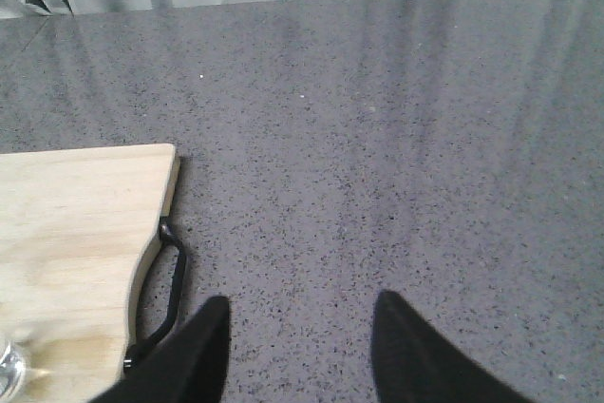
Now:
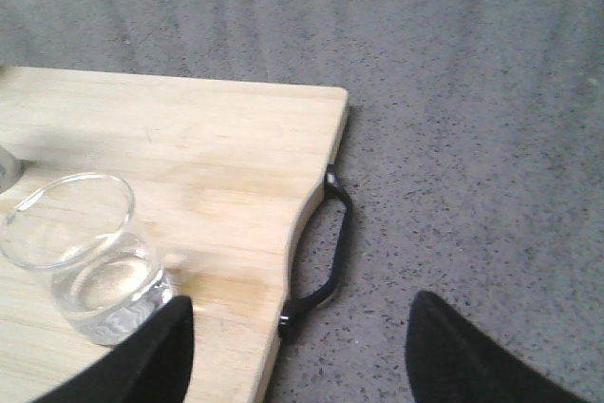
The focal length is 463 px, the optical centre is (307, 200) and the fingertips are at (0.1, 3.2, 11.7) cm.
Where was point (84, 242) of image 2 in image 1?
out of view
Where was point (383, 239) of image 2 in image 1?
[214, 272]
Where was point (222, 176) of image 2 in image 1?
[62, 246]
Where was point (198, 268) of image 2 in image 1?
[47, 336]
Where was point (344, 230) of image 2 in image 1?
[177, 273]
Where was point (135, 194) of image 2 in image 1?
out of view
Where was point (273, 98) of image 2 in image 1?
[106, 162]
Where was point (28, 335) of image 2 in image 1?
out of view
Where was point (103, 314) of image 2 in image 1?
out of view
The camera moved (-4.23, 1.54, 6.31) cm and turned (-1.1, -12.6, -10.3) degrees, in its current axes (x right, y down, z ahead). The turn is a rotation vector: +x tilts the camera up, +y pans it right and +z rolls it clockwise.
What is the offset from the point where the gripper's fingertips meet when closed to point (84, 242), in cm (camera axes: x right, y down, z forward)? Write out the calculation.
In image 1: out of view, so can't triangulate
Depth ≈ 20.5 cm
Right of the camera ≈ -9.7 cm
Down from the camera ≈ 1.8 cm
From the fingertips = (right, down, depth) - fingertips = (-9.7, 1.8, 20.5) - (0.1, 3.2, 11.7) = (-9.8, -1.4, 8.8) cm
Between the fingers? no
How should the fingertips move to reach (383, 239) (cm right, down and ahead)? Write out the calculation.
In image 1: (214, 272)
Lens distortion: small
With the camera's turn undone = (214, 272) rotated by (1.1, 12.6, 10.3) degrees = (306, 253)
Disparity in x = 306 - 383 = -77 px
Pixels from centre = 306 - 307 = -1 px
Depth = (focal length * move right - pixels from centre * move ahead) / disparity = (463 * (-4.23) - (-1) * 6.31) / (-77) = (-1958.49 - (-6.31)) / (-77) = -1952.18 / (-77) = 25.4 cm
Right of the camera = (x - centre x) * depth / focal length = (383 - 307) * 25.4 / 463 = 4.2 cm
Down from the camera = (y - centre y) * depth / focal length = (239 - 200) * 25.4 / 463 = 2.1 cm
From the fingertips = (right, down, depth) - fingertips = (4.2, 2.1, 25.4) - (0.1, 3.2, 11.7) = (4.1, -1.1, 13.7) cm
Between the fingers? no
